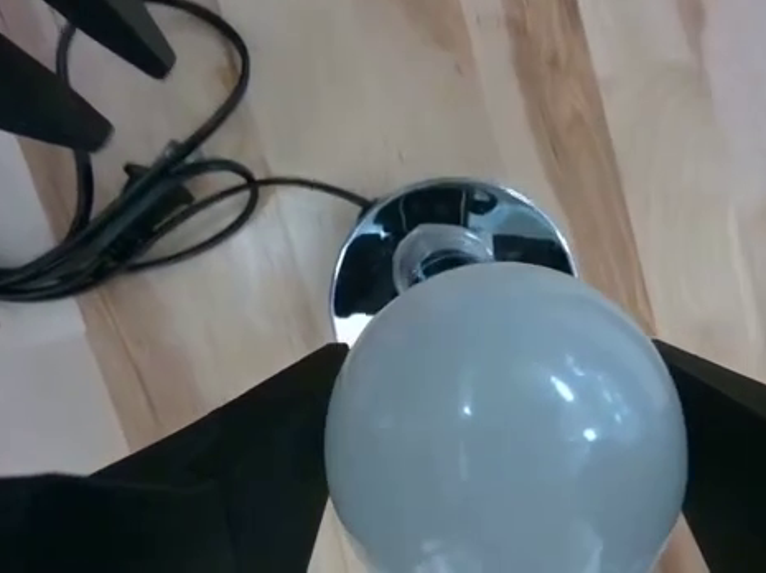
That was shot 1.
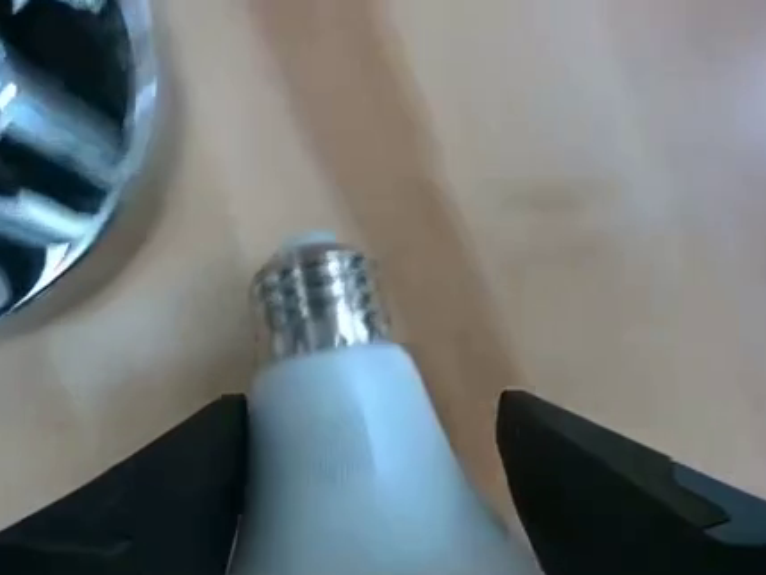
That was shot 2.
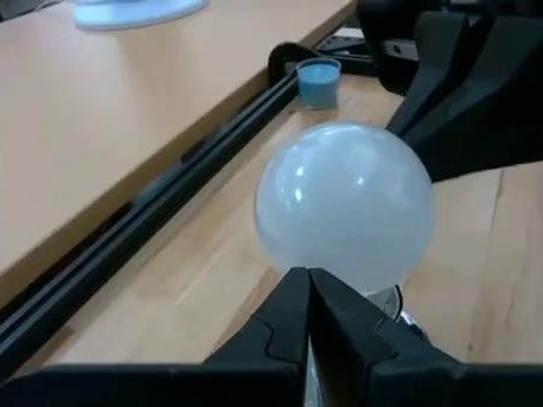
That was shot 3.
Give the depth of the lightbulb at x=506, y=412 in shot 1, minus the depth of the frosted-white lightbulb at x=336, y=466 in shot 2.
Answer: -2.0 cm
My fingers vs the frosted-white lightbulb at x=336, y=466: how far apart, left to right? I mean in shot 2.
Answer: 1.0 cm to the left
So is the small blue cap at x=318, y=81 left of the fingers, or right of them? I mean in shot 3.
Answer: right
